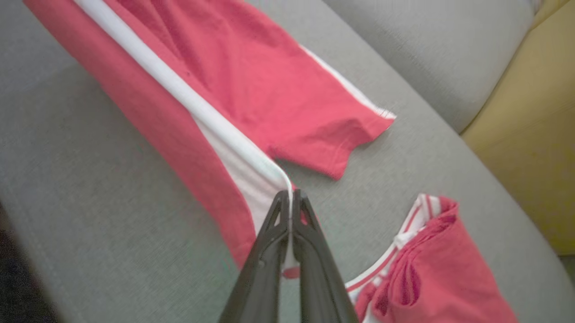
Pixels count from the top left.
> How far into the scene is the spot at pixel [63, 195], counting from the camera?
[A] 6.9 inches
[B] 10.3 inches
A
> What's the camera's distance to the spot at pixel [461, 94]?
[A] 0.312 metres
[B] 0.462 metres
B
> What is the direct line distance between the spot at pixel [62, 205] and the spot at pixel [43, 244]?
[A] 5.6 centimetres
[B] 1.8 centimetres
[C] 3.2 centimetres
C
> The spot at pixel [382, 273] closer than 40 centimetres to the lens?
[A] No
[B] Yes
B
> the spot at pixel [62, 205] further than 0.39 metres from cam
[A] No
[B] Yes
A
